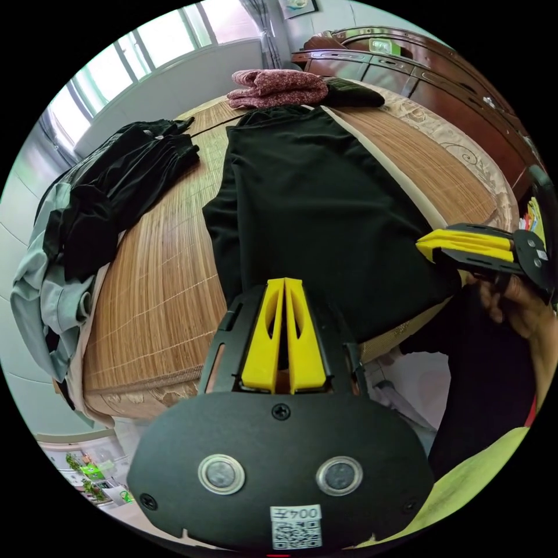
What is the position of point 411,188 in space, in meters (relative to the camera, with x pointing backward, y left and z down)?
(-0.165, -0.185, -0.136)

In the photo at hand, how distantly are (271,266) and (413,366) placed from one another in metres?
0.89

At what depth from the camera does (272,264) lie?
0.19 m

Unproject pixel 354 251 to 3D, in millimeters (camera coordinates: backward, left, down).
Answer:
(-182, -86, -38)

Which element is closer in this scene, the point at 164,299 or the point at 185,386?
the point at 185,386

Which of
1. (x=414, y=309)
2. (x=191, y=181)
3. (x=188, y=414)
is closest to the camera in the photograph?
(x=188, y=414)

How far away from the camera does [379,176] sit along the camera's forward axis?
0.651 ft

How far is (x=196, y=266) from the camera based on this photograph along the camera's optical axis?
224 mm

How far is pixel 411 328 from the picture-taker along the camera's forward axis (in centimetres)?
17.8

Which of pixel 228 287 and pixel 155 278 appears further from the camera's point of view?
pixel 155 278

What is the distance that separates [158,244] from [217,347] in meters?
0.30

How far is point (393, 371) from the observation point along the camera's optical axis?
1.992ft

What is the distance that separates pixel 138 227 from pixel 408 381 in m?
1.19

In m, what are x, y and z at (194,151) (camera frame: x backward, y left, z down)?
(-0.312, 0.230, -0.348)

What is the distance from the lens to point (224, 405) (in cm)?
4.6

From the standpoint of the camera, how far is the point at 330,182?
8.60 inches

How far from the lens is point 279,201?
0.720ft

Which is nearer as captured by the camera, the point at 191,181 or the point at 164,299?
the point at 164,299

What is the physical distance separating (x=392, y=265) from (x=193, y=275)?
265mm

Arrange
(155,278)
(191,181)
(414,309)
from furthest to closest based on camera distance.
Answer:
1. (191,181)
2. (155,278)
3. (414,309)

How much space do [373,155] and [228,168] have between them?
0.27m

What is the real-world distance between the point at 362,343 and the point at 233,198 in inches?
10.68

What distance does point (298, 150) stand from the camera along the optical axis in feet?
0.83
